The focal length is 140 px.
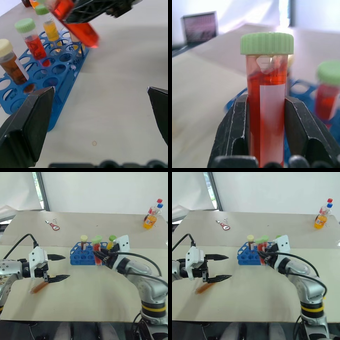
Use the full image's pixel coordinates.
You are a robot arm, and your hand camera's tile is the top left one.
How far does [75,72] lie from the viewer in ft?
0.995

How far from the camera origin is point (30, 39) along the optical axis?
268mm

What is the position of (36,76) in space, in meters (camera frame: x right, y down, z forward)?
(-0.091, -0.014, 0.270)

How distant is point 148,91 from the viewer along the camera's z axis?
10.1cm

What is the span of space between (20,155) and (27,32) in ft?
0.792

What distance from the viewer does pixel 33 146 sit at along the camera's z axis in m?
0.066

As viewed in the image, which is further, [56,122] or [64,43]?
[64,43]

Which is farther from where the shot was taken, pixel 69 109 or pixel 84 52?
pixel 84 52

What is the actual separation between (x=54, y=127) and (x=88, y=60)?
0.180 metres

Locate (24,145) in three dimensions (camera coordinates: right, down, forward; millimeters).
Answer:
(-27, 28, 63)

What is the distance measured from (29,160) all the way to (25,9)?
80.9cm

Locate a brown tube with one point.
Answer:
[8, 60]

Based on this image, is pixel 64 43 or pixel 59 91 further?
pixel 64 43

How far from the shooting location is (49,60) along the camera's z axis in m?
0.298

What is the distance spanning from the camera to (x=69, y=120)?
0.791ft

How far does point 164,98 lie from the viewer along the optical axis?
0.078 metres

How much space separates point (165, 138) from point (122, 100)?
166mm

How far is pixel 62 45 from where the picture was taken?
337mm
